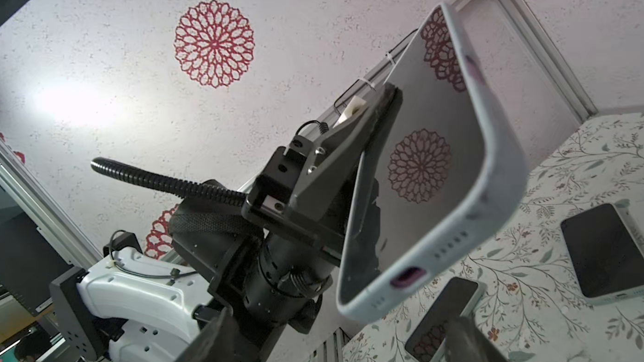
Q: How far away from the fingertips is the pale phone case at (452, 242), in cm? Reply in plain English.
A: Straight-line range from the fingertips to the pale phone case at (452, 242): 5.0 centimetres.
